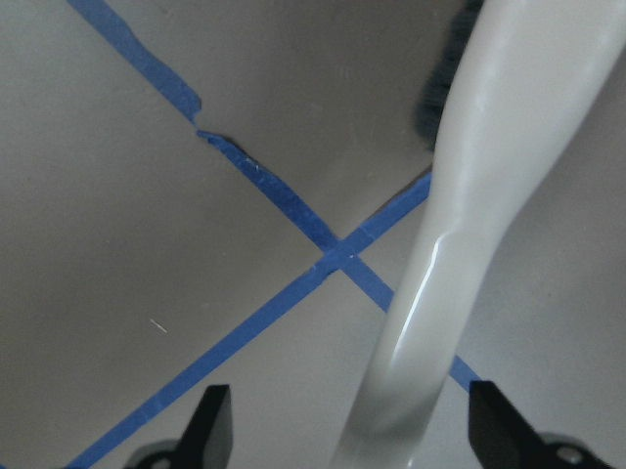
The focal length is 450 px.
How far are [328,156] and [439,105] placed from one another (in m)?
0.047

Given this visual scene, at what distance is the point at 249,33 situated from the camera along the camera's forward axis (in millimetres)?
165

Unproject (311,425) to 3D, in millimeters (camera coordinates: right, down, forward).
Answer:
(-4, 103, 239)

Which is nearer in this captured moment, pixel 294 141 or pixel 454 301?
pixel 454 301

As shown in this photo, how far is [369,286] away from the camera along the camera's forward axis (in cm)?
20.5

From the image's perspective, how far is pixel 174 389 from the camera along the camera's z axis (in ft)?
0.761

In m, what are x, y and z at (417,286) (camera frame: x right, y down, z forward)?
(0.029, 0.016, 0.131)

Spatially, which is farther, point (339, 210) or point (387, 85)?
point (339, 210)

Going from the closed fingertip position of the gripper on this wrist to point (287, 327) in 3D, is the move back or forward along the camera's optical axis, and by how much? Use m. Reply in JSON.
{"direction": "forward", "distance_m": 0.056}

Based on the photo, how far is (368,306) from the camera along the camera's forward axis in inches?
8.24

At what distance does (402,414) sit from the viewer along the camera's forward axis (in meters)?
0.150

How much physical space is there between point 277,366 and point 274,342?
0.015 metres

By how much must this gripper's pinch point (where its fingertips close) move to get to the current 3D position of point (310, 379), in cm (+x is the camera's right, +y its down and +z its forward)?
(-1.5, 1.4, 6.7)

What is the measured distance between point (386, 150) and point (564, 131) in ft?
0.221

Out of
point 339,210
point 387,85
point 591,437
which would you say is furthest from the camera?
point 591,437

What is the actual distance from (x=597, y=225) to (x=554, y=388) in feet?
0.291

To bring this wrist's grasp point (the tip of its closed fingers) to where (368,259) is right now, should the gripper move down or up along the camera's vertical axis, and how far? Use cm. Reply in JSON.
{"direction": "up", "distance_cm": 4.8}

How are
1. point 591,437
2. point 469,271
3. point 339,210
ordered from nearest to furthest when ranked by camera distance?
1. point 469,271
2. point 339,210
3. point 591,437

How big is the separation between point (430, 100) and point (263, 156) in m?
0.069

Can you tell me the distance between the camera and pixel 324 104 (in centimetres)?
17.4

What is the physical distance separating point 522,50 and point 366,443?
0.132m

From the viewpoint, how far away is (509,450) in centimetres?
11.8

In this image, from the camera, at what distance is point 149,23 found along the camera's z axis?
16.4cm

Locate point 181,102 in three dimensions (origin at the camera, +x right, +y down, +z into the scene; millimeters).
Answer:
(-53, -50, 175)

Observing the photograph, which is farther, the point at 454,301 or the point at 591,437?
the point at 591,437

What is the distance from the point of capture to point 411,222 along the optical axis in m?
0.192

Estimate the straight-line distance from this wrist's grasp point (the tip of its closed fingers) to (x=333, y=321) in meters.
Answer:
0.057
